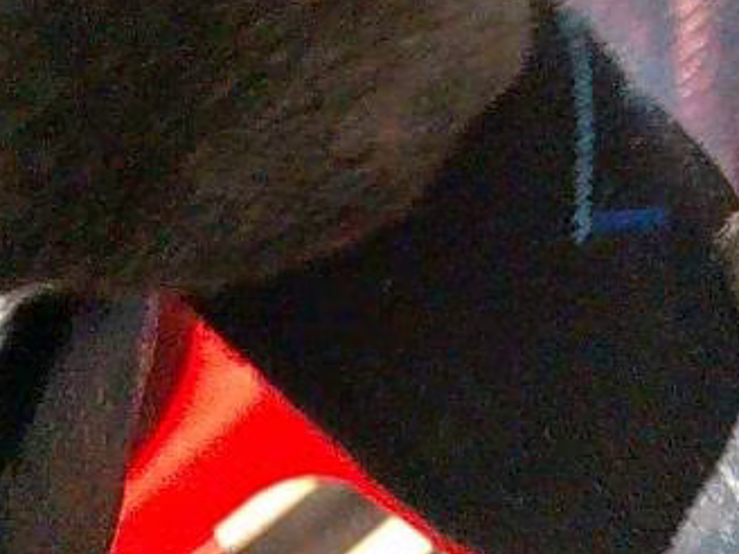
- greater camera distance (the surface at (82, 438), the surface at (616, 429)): surface at (616, 429)
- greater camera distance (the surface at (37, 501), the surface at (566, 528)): surface at (566, 528)
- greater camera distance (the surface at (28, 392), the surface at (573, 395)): surface at (573, 395)
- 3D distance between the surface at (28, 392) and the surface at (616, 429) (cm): 7
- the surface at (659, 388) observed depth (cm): 11
